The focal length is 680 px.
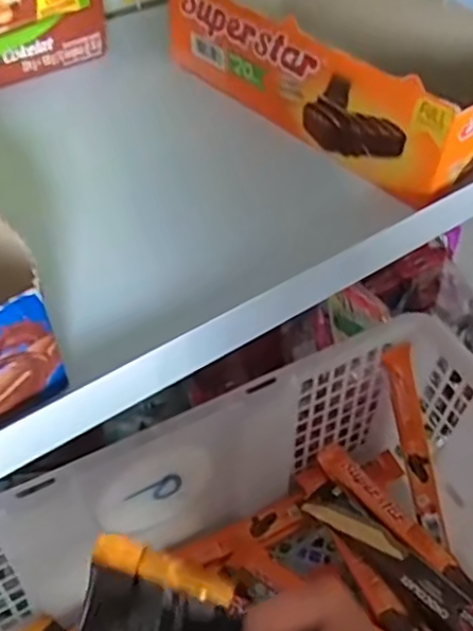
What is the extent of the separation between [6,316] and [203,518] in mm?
348

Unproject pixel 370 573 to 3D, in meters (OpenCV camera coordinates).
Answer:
(0.105, 0.203, 0.518)

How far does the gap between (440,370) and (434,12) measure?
0.252m

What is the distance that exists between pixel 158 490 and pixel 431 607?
0.745ft

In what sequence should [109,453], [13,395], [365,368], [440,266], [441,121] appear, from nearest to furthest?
[13,395], [441,121], [109,453], [365,368], [440,266]

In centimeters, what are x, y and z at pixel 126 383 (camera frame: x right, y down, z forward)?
(-5.7, 3.5, 35.2)

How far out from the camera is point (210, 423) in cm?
46.6

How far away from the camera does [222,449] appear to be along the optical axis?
1.606 feet

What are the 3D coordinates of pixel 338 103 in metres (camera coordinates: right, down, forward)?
(0.056, -0.115, 0.373)

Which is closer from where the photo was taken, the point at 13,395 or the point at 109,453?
the point at 13,395

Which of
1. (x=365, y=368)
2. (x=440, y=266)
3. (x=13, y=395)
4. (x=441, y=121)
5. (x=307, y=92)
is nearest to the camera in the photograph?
(x=13, y=395)

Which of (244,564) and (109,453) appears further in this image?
(244,564)

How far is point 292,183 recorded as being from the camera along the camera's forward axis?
0.472 metres

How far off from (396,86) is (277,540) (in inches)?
14.50

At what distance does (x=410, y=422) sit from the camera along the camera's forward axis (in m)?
0.536

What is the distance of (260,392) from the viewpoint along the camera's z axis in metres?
0.476

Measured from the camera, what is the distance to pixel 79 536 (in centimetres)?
45.5

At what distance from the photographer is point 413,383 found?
0.531 m

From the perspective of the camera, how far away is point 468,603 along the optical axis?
501mm

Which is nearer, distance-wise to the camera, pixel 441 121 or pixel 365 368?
pixel 441 121

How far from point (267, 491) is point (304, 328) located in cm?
14.3

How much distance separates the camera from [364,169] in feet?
1.266
